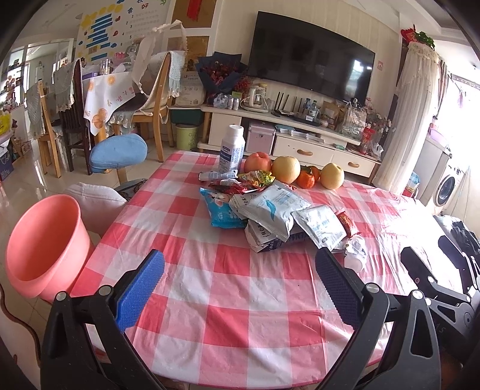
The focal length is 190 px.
(1) I need the width of the apple.
Solution: 7.1 cm
(2) Hey, which is nearer the camera, the worktop or the blue snack bag?
Solution: the worktop
(3) Could you tell me how far apart the worktop @ (228, 300) and the upright white bottle @ (232, 148) really are?
Solution: 33.7 cm
